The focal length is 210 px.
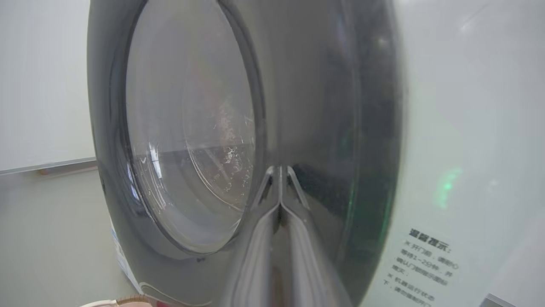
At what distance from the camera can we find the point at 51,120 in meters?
0.774

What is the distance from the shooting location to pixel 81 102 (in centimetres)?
83.5

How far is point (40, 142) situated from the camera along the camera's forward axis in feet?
2.491

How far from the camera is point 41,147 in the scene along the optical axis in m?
0.765

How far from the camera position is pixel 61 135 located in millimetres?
811

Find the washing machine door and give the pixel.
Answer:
(323,106)

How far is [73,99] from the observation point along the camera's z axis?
0.816 meters

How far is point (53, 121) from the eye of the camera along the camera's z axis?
78.0 cm

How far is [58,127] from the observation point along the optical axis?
79.5cm

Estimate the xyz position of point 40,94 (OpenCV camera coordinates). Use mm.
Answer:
(-864, -285, 731)
